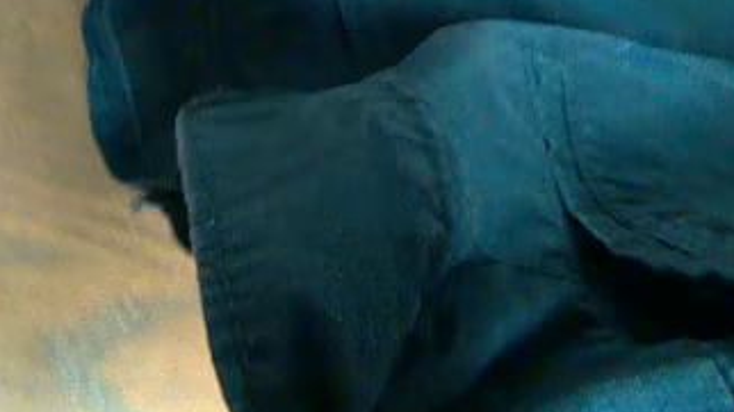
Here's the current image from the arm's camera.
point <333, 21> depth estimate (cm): 28.6
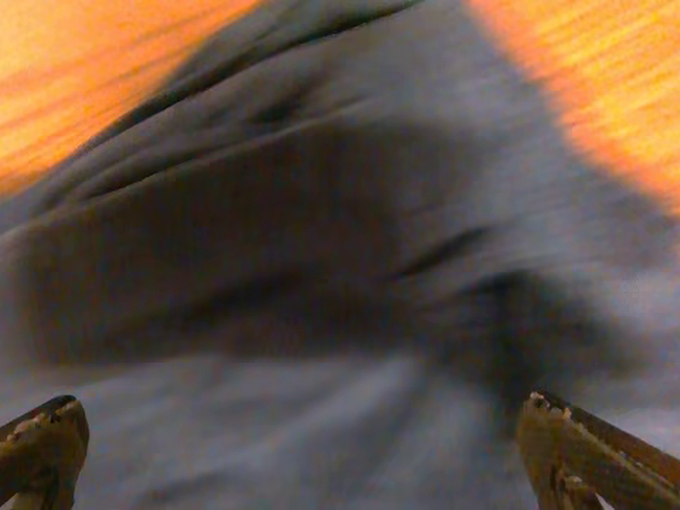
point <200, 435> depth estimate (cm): 19.7
